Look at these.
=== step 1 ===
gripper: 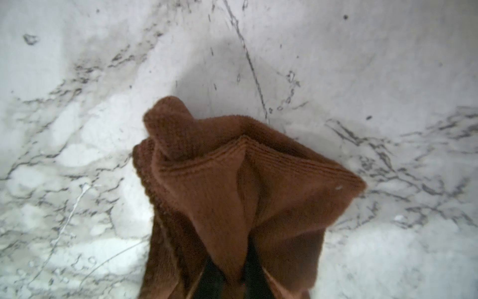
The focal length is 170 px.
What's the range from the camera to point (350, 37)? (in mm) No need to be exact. Looks like 76 millimetres.
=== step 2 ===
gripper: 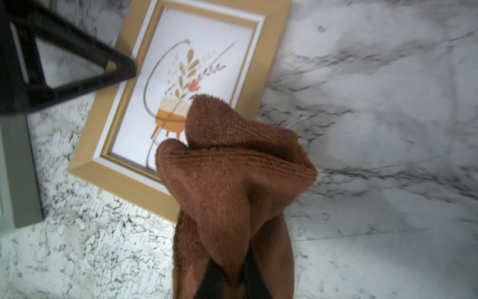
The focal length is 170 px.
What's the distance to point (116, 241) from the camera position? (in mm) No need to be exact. Depth: 161 millimetres.
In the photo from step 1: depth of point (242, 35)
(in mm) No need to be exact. 79 millimetres, roughly.
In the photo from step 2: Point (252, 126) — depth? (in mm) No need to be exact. Close to 77 millimetres.
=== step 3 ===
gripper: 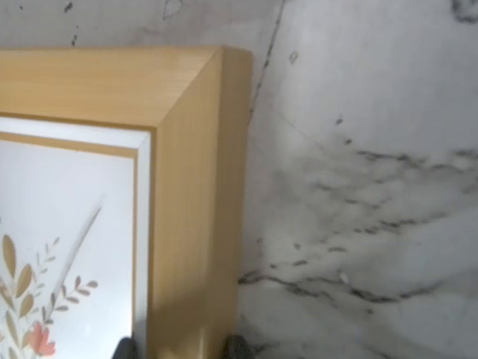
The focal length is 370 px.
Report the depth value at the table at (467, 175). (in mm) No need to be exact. 78 millimetres or so.
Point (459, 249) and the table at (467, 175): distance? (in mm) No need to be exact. About 14 millimetres, straight-line.
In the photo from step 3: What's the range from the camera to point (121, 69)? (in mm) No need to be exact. Point (121, 69) sits about 76 millimetres away.
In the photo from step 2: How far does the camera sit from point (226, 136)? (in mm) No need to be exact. Estimated at 74 millimetres.
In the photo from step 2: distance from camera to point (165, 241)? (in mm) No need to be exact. Point (165, 241) sits about 155 millimetres away.
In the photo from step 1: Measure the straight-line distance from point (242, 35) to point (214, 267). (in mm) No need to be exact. Straight line: 94 millimetres.
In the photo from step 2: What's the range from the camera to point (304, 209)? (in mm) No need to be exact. Point (304, 209) sits about 143 millimetres away.
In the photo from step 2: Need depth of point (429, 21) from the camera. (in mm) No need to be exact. I'd say 142 millimetres.
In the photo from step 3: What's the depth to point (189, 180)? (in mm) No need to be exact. It's roughly 77 millimetres from the lens.
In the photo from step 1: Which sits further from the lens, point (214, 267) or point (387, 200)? Point (387, 200) is further.
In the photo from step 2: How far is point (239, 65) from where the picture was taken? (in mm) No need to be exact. Looks like 155 millimetres.
